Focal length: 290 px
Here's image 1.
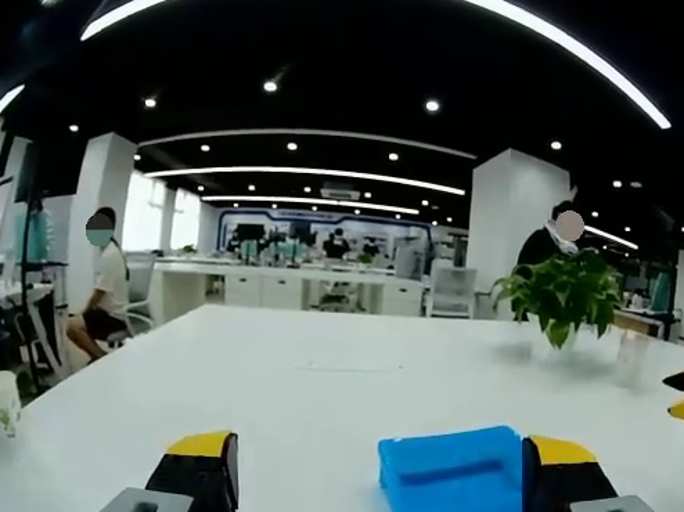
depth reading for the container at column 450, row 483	0.2 metres
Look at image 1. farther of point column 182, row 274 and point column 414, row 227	Point column 414, row 227
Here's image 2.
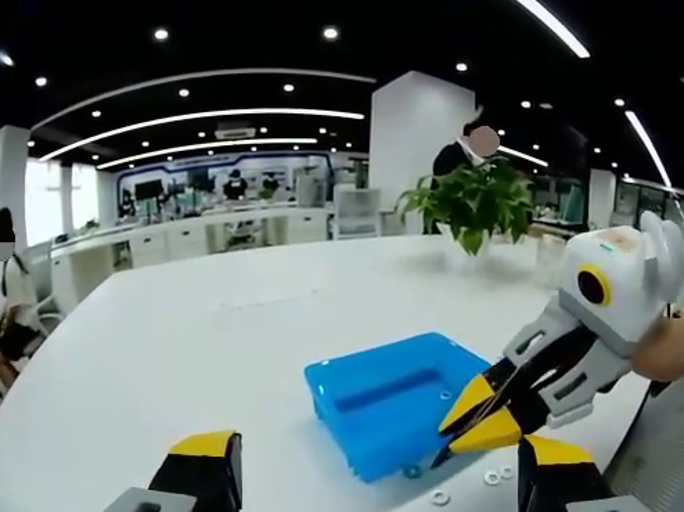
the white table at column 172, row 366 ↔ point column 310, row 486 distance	0.3 metres
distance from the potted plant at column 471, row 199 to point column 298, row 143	5.0 metres
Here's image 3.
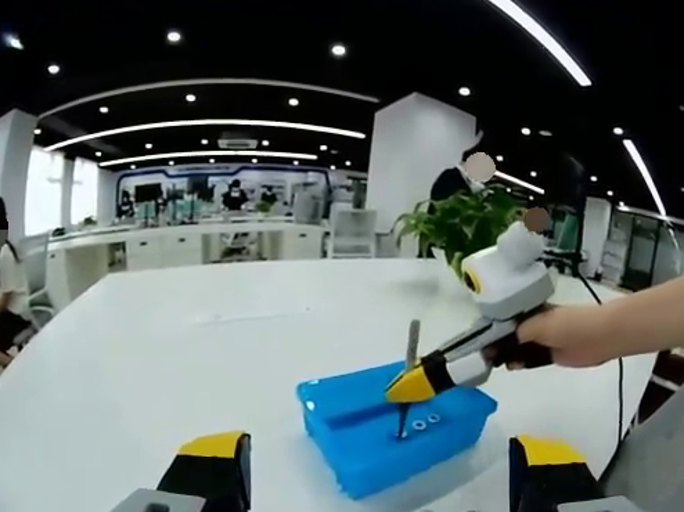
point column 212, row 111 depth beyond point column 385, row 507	3.9 metres
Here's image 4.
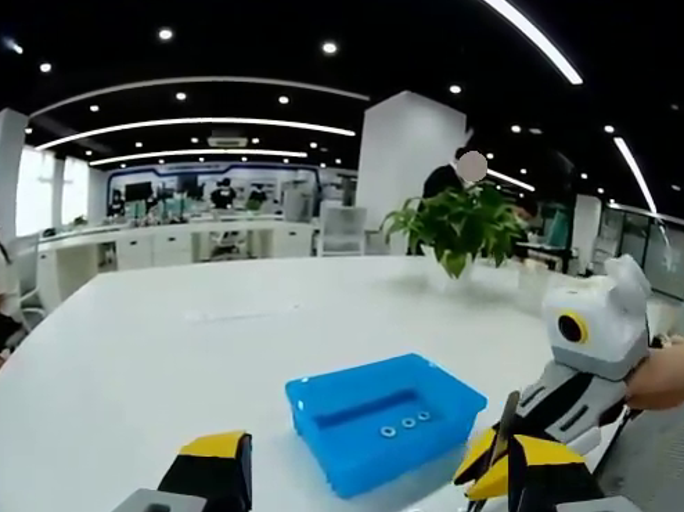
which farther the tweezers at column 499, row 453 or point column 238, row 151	Point column 238, row 151
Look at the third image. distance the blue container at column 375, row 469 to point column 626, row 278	5.8 metres
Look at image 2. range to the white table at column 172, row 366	0.3 metres
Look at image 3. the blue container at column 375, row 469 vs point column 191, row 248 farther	Point column 191, row 248
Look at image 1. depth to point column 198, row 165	4.7 metres
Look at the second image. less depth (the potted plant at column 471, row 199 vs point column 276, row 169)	The potted plant at column 471, row 199
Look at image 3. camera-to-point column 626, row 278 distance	3.3 metres
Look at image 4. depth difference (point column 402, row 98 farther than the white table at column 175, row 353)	2.7 metres
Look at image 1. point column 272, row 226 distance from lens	5.6 metres
